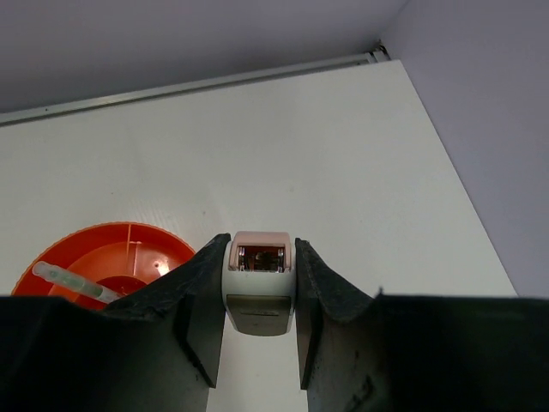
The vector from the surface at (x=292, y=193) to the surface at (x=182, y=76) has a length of 21.8 centimetres.
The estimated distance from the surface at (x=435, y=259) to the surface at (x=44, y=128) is 50.6 centimetres.
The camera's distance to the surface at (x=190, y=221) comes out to 37.5 centimetres.
